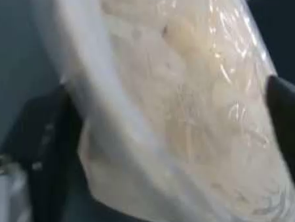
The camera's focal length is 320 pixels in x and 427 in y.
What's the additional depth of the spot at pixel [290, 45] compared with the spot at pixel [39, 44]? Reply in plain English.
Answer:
Estimated 185 millimetres.
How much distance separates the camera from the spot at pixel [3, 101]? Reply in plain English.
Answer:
Estimated at 144 millimetres.
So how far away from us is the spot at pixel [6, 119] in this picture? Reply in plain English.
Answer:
Maybe 142 millimetres.
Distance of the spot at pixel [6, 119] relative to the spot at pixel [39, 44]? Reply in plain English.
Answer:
Roughly 40 millimetres.
